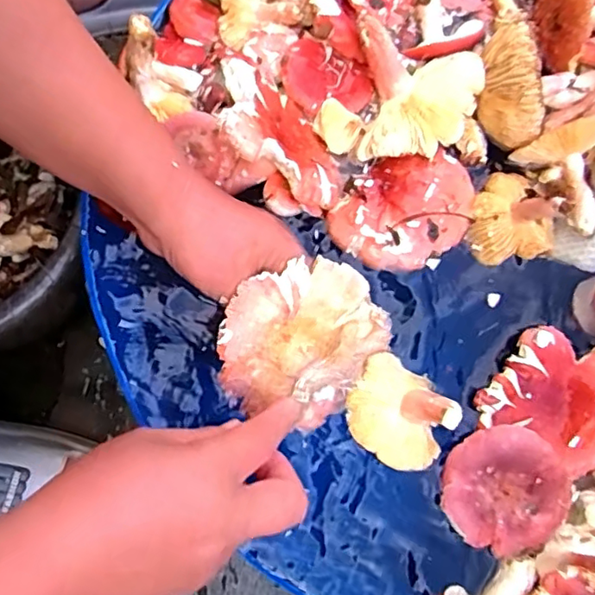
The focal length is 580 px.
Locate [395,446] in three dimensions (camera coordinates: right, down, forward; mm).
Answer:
(60, 92, 358)

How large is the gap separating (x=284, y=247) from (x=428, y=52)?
18.3cm

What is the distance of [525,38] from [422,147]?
90 millimetres

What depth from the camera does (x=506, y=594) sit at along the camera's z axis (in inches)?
13.17

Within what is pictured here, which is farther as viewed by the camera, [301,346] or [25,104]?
[301,346]

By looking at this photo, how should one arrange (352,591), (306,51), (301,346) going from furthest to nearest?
1. (306,51)
2. (301,346)
3. (352,591)

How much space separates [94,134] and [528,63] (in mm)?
270

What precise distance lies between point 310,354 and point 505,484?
5.56 inches

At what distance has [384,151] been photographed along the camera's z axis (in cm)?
38.6

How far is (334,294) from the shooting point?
14.84 inches

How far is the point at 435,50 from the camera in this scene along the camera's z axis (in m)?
0.418

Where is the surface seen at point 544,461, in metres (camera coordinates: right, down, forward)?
(0.145, 0.096, 0.346)

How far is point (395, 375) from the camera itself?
0.370 m

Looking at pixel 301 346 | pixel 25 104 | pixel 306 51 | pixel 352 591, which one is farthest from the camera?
pixel 306 51

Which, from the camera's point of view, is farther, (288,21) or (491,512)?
(288,21)

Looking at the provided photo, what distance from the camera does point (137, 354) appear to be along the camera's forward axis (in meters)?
0.362

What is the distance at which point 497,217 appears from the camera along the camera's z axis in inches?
15.48

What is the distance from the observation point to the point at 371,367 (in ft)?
1.215

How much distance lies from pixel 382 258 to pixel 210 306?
119 mm

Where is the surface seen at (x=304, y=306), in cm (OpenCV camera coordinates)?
(0.4, 0.6, 37.5)

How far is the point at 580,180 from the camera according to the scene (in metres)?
0.398

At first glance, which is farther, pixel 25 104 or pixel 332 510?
pixel 332 510

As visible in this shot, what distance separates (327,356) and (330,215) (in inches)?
3.76
